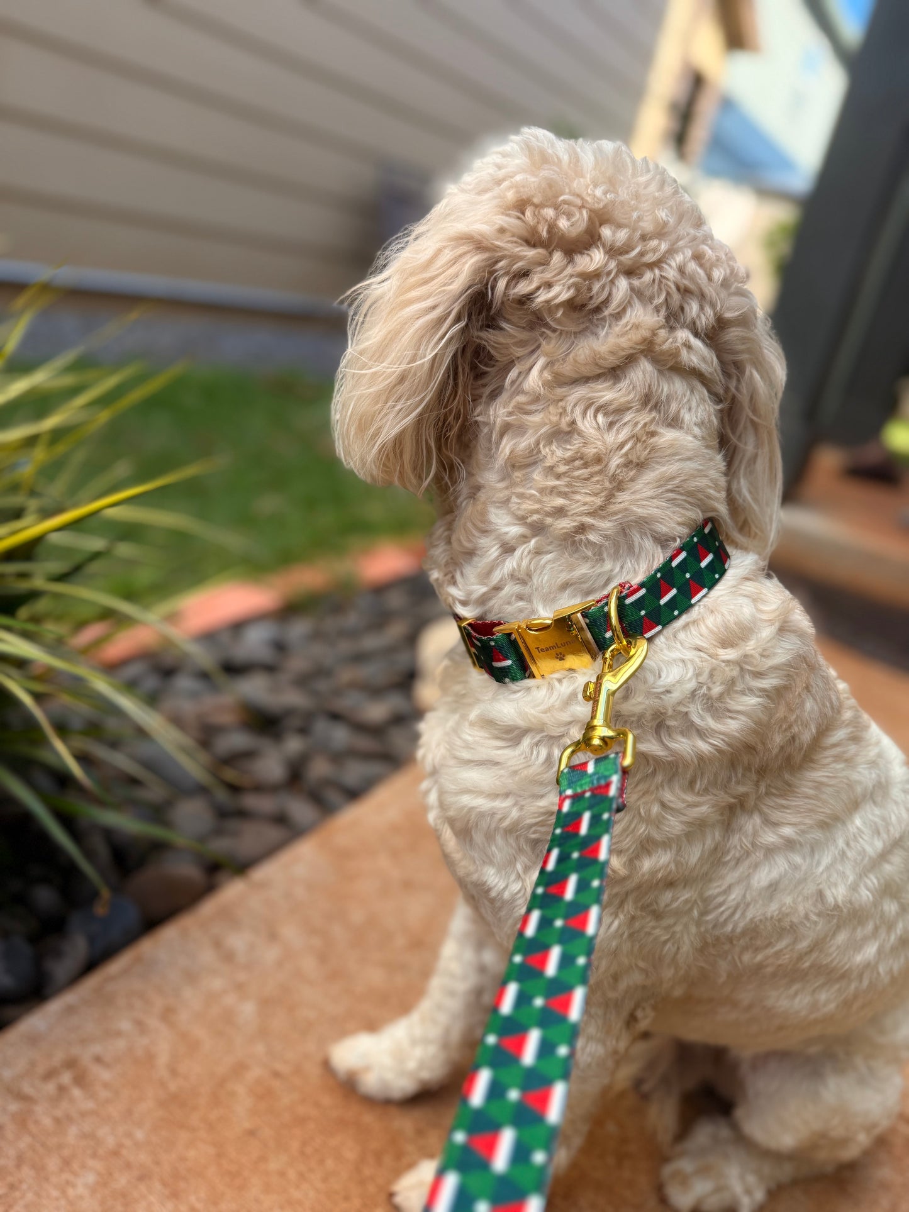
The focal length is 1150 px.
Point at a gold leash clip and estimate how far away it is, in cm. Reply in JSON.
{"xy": [607, 692], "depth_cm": 41.6}
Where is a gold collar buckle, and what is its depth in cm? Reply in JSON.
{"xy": [554, 640], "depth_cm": 45.4}
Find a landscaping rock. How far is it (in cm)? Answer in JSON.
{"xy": [248, 839], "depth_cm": 74.6}
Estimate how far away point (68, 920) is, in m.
0.650
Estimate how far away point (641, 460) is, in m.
0.454
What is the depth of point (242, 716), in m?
0.861
